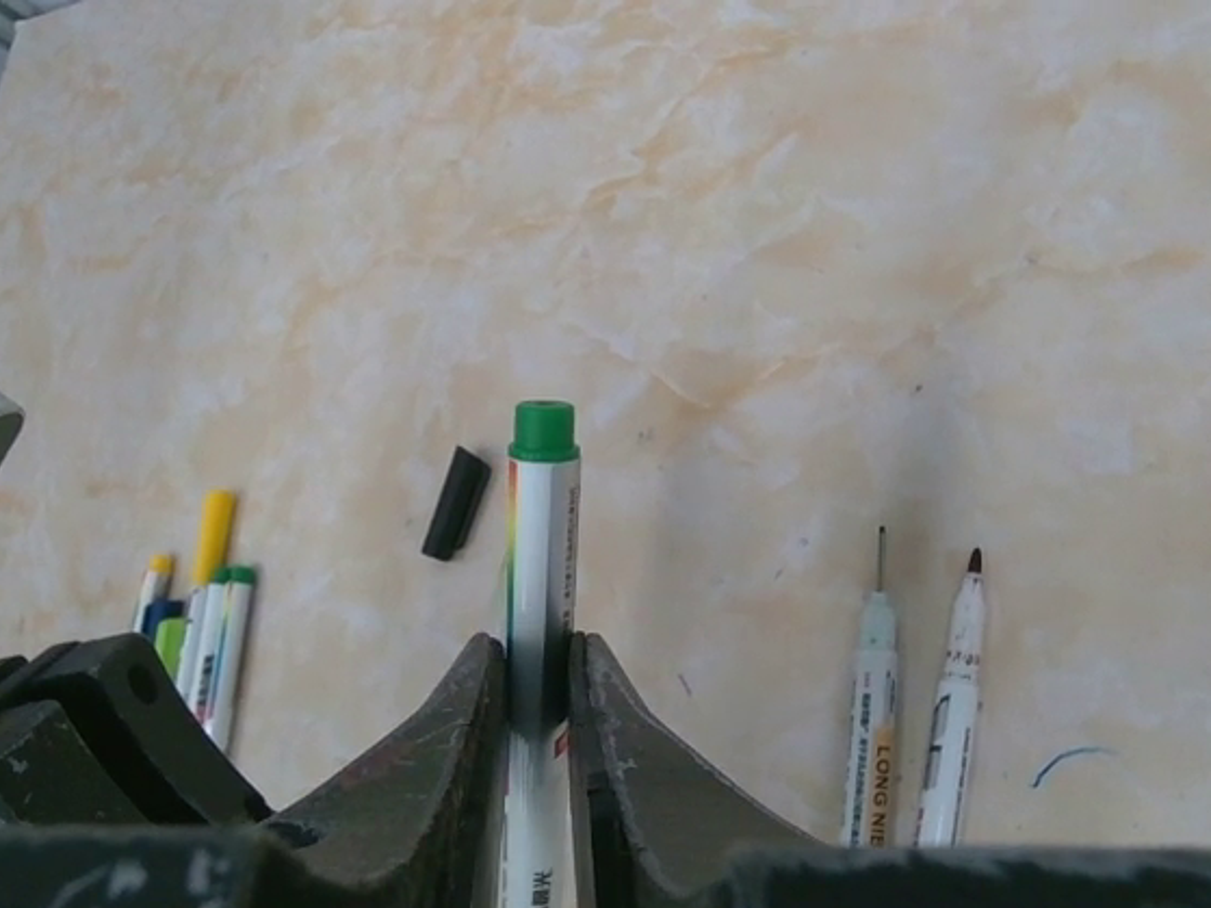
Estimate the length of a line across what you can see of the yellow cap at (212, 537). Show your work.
Physical size ≈ 4.1 cm
Endpoints: (204, 585), (221, 491)
Size in pixels = sqrt((221 - 204)^2 + (585 - 491)^2) = 96 px
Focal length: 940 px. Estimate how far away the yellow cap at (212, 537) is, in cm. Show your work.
Distance from the camera = focal length * physical size / size in pixels = 940 * 4.1 / 96 = 40.1 cm
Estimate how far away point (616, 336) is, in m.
0.328
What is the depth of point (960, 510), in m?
0.257
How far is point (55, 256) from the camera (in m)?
0.543
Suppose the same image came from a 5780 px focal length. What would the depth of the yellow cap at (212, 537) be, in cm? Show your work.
Distance from the camera = focal length * physical size / size in pixels = 5780 * 4.1 / 96 = 246.9 cm
